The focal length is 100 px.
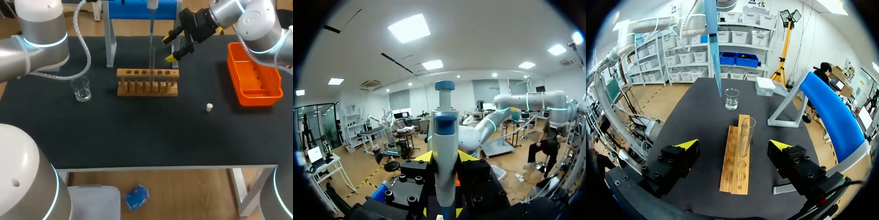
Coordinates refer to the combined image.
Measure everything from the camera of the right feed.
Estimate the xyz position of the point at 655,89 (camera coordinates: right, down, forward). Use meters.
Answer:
(-2.108, -0.451, 1.930)

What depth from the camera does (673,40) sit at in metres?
1.33

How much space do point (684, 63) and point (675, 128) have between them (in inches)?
76.64

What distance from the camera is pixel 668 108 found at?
58.48 inches

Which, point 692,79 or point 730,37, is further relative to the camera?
point 692,79

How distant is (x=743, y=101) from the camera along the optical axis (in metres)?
0.52

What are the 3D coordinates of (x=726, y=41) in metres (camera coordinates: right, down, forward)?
(-0.150, -1.213, 1.482)

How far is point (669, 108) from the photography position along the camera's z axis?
58.60 inches

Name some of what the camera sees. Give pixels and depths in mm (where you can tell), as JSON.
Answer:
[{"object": "white box", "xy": [765, 84], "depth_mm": 545}, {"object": "beaker", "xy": [731, 99]}, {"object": "tube", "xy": [745, 136], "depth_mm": 153}]

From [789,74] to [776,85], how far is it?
6.677ft

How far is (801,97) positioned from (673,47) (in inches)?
125.40

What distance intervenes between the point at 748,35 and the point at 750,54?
1.905ft

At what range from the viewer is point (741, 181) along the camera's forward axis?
0.539 ft

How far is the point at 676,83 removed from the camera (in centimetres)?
212.9

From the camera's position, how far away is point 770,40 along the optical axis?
1585 millimetres

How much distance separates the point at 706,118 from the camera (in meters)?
0.41

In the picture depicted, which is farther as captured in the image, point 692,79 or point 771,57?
point 692,79

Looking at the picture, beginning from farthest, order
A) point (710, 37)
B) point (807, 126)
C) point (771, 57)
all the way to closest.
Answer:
point (771, 57) > point (807, 126) > point (710, 37)
